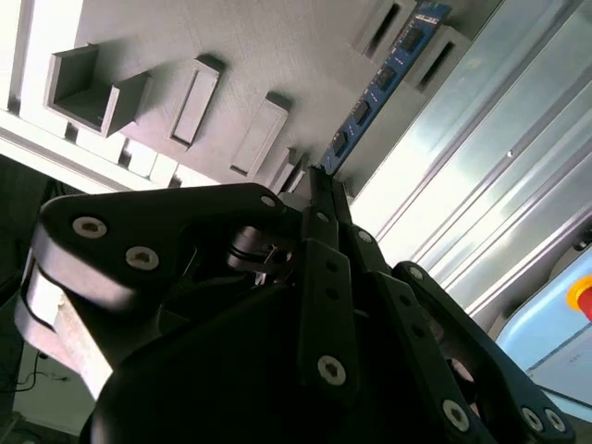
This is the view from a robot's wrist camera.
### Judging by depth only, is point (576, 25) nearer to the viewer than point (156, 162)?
yep

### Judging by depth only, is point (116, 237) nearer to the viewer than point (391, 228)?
yep

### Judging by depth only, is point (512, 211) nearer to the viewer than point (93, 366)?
nope

